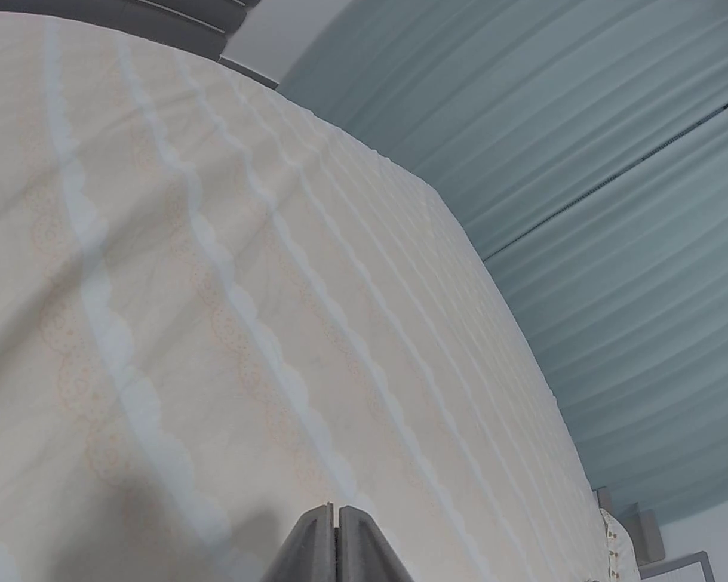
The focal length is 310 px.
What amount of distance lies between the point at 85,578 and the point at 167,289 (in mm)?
132

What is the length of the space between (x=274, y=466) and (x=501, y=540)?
279 mm

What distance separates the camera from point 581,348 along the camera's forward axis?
1217 mm

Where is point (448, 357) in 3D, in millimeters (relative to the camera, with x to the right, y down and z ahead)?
(102, 78, 362)

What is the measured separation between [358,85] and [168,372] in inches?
79.86

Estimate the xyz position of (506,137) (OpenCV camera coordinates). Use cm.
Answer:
(64.8, -72.1, 133.5)

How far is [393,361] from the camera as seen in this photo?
0.865ft

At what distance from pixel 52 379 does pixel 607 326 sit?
1.61 m

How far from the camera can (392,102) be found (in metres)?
1.60

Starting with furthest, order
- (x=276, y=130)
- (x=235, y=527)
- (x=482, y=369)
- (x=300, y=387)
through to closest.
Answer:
(x=482, y=369), (x=276, y=130), (x=300, y=387), (x=235, y=527)

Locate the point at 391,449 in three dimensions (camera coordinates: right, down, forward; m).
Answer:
(0.021, 0.110, 0.200)

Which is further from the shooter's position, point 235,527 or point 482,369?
point 482,369

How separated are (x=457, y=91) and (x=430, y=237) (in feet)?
4.02

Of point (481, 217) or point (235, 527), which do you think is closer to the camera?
point (235, 527)

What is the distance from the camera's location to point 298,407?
0.528 feet

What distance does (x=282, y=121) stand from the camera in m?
0.42

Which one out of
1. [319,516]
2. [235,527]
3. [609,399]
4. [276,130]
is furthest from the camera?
[609,399]

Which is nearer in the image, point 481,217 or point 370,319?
point 370,319

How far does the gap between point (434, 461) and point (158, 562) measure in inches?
8.45

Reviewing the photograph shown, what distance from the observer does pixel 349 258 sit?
0.31 meters

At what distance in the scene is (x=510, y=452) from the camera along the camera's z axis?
1.223 ft

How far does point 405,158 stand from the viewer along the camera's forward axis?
1.58 m

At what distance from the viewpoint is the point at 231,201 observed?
0.728ft
